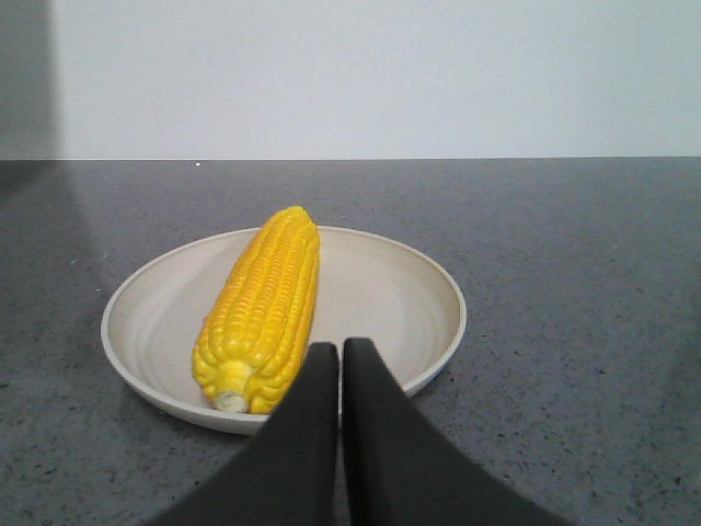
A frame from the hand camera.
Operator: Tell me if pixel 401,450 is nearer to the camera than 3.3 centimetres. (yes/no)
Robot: No.
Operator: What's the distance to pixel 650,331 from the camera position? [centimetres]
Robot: About 30.7 centimetres.
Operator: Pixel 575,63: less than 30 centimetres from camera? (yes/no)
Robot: No.
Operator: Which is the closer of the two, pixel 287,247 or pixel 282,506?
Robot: Pixel 282,506.
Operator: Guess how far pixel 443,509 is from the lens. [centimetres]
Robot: About 5.9 centimetres.
